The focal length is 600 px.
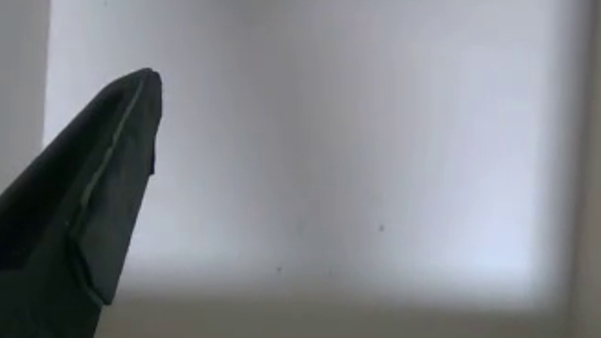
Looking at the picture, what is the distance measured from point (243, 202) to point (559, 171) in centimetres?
18.9

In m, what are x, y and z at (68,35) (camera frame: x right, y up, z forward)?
(-0.132, 0.077, 0.353)

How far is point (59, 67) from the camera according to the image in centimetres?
35.6

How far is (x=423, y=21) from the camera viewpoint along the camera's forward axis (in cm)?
34.3

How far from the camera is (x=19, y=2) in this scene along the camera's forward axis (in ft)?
1.030

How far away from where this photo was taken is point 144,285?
37.7 cm

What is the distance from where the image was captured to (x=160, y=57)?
353 mm

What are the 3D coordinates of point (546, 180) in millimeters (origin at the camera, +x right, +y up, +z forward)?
(147, -7, 354)

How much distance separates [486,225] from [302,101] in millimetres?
132

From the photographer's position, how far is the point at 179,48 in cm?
35.2

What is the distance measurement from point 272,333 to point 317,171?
10.1 cm

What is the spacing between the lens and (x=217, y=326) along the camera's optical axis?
1.246 feet

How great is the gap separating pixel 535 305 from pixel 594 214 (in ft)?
0.237

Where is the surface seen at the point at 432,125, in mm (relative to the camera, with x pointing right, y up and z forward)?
(79, 26, 353)

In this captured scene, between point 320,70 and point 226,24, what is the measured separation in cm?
6.0

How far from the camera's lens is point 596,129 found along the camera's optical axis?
0.324 meters

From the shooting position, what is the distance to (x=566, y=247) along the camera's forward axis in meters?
0.359

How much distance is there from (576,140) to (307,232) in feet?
0.553
